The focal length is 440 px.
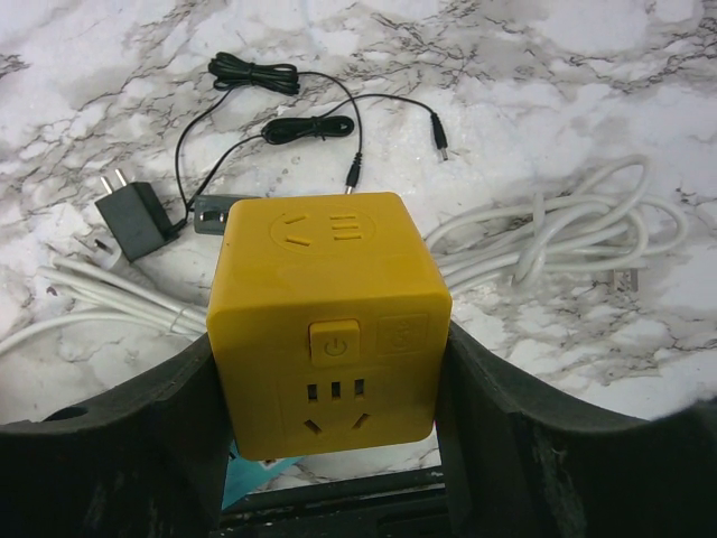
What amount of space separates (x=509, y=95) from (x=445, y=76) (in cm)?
4.9

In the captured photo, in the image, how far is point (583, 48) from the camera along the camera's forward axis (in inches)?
12.38

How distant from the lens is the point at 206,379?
102mm

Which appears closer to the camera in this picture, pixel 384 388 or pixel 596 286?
pixel 384 388

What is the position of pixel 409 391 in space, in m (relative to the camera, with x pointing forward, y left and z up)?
(0.121, -0.013, -0.033)

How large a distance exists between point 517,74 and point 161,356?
0.355 m

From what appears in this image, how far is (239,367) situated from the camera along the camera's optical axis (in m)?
0.107

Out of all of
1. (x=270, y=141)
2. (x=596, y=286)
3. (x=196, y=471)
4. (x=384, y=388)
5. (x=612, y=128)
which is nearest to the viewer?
(x=196, y=471)

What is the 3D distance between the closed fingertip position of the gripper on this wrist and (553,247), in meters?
0.215

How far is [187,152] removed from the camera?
0.332 meters

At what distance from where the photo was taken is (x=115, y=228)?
1.042 feet

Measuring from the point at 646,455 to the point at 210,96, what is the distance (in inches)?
13.66

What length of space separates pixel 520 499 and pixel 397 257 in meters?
0.063

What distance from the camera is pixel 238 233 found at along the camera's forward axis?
4.88 inches

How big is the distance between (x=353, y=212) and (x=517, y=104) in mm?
245

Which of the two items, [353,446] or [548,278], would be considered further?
[548,278]

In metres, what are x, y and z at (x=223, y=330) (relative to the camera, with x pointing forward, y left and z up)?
(0.101, 0.032, -0.013)

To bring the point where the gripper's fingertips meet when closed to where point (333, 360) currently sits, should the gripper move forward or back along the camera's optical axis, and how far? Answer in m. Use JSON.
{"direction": "back", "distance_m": 0.040}

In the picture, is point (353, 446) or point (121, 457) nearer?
point (121, 457)

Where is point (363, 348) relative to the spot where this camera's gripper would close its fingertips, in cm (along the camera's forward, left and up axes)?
(-4.0, -0.6, 0.1)

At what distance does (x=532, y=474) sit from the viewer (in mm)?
65

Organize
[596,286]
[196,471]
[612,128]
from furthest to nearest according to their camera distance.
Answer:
1. [596,286]
2. [612,128]
3. [196,471]

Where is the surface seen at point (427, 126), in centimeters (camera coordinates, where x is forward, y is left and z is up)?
(32.6, -4.9, 10.8)

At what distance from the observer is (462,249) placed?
0.344 meters

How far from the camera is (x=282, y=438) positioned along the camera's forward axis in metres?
0.124

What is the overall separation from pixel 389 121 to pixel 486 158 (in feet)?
0.257

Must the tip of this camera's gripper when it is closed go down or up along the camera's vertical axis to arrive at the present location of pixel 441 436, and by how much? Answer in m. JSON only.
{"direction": "down", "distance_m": 0.030}
